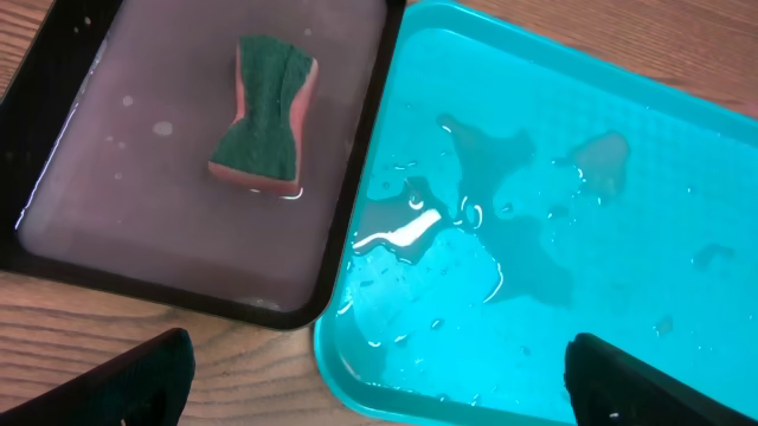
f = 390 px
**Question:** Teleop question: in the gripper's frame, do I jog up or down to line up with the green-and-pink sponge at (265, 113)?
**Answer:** Up

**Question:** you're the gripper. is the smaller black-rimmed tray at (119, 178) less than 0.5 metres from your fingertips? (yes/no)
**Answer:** Yes

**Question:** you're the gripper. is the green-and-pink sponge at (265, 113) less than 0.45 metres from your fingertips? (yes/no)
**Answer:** Yes

